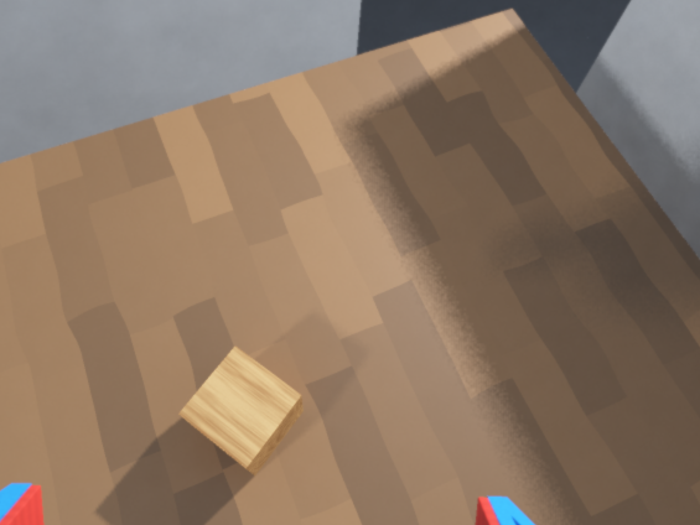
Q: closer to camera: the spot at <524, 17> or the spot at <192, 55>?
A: spot at <192, 55>
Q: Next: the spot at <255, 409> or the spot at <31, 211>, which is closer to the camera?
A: spot at <255, 409>
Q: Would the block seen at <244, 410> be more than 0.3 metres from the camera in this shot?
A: Nope
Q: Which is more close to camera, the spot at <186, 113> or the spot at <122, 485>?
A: spot at <122, 485>
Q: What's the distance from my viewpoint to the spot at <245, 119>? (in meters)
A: 0.331
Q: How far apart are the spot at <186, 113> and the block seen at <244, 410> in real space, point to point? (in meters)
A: 0.184
